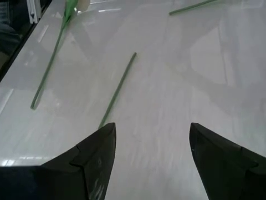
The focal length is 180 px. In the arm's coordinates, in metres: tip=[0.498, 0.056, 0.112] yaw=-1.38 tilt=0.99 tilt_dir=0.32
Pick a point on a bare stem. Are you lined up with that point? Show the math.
Bare stem: at (117, 91)
Spot straight below the gripper: (165, 171)
Offset right in the picture ≈ -0.059 m
Offset up in the picture ≈ 0.113 m
Picture right, in the arm's axes = (cos(yaw), sin(yaw)) = (cos(-1.38), sin(-1.38)) = (0.190, -0.982)
Picture up, in the arm's axes = (-sin(yaw), cos(yaw)) = (0.982, 0.190)
Move = offset right * picture right + offset up * picture up = -0.059 * (0.190, -0.982) + 0.113 * (0.982, 0.190) = (0.100, 0.079) m
Goal = tip + move = (0.498, 0.056) + (0.100, 0.079) = (0.598, 0.135) m
Length of the move = sqrt(0.100^2 + 0.079^2) = 0.127 m
Lined up (within 0.02 m)? 0.127 >= 0.02, so no
